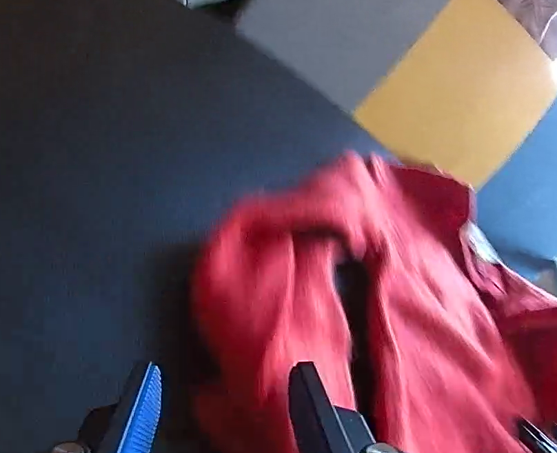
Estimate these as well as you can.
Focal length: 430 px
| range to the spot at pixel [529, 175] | 1029 millimetres. |
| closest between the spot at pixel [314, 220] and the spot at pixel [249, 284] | The spot at pixel [249, 284]. |
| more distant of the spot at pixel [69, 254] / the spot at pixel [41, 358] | The spot at pixel [69, 254]. |
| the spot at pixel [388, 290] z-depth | 230 millimetres. |
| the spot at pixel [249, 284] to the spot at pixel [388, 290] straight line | 102 millimetres. |
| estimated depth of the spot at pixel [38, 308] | 135 millimetres. |
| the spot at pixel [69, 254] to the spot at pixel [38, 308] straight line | 29 millimetres. |
